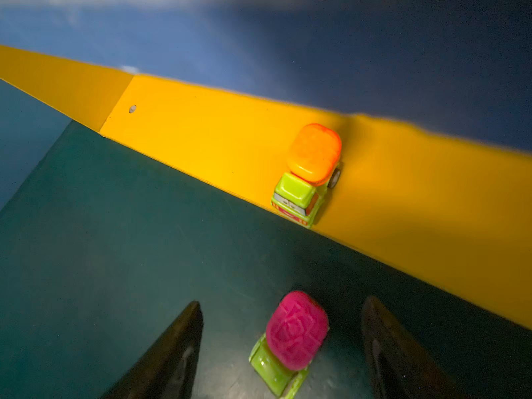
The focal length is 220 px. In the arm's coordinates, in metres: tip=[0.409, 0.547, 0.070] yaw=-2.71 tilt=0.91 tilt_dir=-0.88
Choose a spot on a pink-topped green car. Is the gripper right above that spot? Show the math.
Pink-topped green car: at (295, 330)
Where the gripper would land: (286, 312)
Gap right in the picture ≈ 0.005 m
Gap up in the picture ≈ -0.007 m
Picture right, in the arm's axes = (cos(yaw), sin(yaw)) = (cos(-2.71), sin(-2.71)) = (-0.908, -0.418)
Picture up, in the arm's axes = (-sin(yaw), cos(yaw)) = (0.418, -0.908)
Move = gap right × picture right + gap up × picture up = 0.005 × (-0.908, -0.418) + (-0.007) × (0.418, -0.908) = (-0.007, 0.004) m
Target = tip + move = (0.409, 0.547) + (-0.007, 0.004) = (0.402, 0.551) m
Distance to move = √((-0.007)² + 0.004²) = 0.008 m
Lined up (within 0.02 m)? 0.008 < 0.02, so yes
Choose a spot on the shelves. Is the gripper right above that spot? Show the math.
Shelves: at (197, 138)
Where the gripper would land: (286, 312)
Gap right in the picture ≈ -0.086 m
Gap up in the picture ≈ 0.126 m
Picture right, in the arm's axes = (cos(yaw), sin(yaw)) = (cos(-2.71), sin(-2.71)) = (-0.908, -0.418)
Picture up, in the arm's axes = (-sin(yaw), cos(yaw)) = (0.418, -0.908)
Move = gap right × picture right + gap up × picture up = -0.086 × (-0.908, -0.418) + 0.126 × (0.418, -0.908) = (0.131, -0.078) m
Target = tip + move = (0.409, 0.547) + (0.131, -0.078) = (0.540, 0.469) m
Distance to move = √(0.131² + (-0.078)²) = 0.152 m
Lined up (within 0.02 m)? 0.152 ≥ 0.02, so no
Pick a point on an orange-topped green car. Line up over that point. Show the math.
Orange-topped green car: at (314, 155)
Where the gripper would land: (286, 312)
Gap right in the picture ≈ 0.020 m
Gap up in the picture ≈ 0.072 m
Picture right, in the arm's axes = (cos(yaw), sin(yaw)) = (cos(-2.71), sin(-2.71)) = (-0.908, -0.418)
Picture up, in the arm's axes = (-sin(yaw), cos(yaw)) = (0.418, -0.908)
Move = gap right × picture right + gap up × picture up = 0.020 × (-0.908, -0.418) + 0.072 × (0.418, -0.908) = (0.012, -0.074) m
Target = tip + move = (0.409, 0.547) + (0.012, -0.074) = (0.421, 0.473) m
Distance to move = √(0.012² + (-0.074)²) = 0.075 m
Lined up already (within 0.02 m)? 0.075 ≥ 0.02, so no
